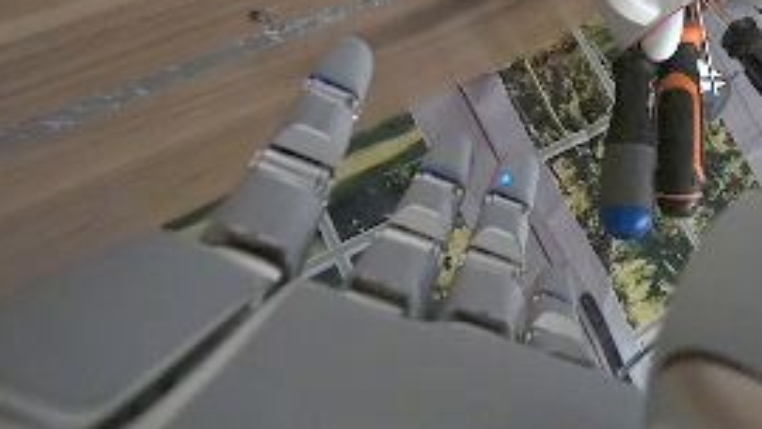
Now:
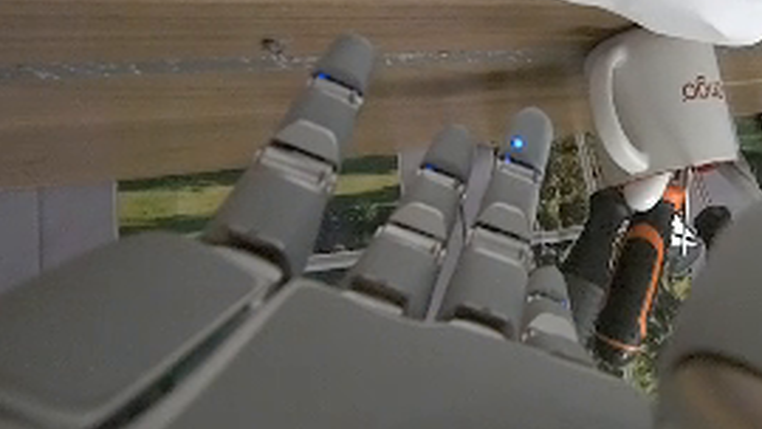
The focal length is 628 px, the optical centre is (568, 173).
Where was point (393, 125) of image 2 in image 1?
[396, 80]
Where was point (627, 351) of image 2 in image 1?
[692, 199]
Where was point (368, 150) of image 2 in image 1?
[378, 117]
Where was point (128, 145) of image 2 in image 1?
[160, 182]
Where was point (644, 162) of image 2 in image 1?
[654, 7]
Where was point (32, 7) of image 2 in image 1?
[23, 45]
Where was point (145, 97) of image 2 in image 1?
[159, 119]
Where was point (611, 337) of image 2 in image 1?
[669, 192]
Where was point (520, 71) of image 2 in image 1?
out of view
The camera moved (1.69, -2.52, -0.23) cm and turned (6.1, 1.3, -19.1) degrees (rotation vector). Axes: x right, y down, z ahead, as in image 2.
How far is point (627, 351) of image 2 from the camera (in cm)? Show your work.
In image 1: (692, 199)
Lens distortion: small, but non-square pixels can throw off triangulation
Estimated depth ≈ 41.8 cm
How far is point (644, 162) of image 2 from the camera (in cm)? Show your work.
In image 1: (654, 7)
Lens distortion: small, but non-square pixels can throw off triangulation
Estimated depth ≈ 38.4 cm
